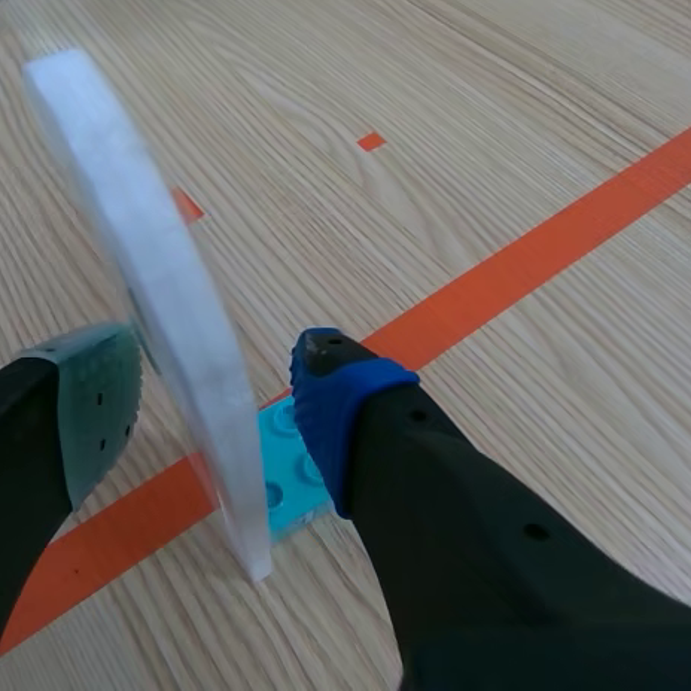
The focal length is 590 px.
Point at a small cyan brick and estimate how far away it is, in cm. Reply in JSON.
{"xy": [289, 490], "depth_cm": 17.6}
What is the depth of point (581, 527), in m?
0.17
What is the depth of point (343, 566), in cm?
16.6
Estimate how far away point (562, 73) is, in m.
0.26
